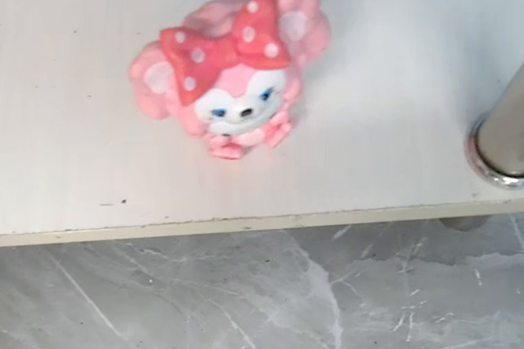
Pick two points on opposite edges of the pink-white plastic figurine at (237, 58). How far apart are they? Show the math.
Physical span ≈ 4.4 cm
Edge pixels: (182, 24), (299, 96)
Apparent span = sqrt((299 - 182)^2 + (96 - 24)^2) = 137 px
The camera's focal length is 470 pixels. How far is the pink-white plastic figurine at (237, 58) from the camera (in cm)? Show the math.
Distance from the camera = focal length * physical span / apparent span = 470 * 4.4 / 137 = 15.1 cm
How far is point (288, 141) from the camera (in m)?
0.194
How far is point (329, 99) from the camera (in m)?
0.196
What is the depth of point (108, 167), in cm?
20.6
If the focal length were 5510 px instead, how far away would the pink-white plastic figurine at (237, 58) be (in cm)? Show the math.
Distance from the camera = focal length * physical span / apparent span = 5510 * 4.4 / 137 = 177.0 cm
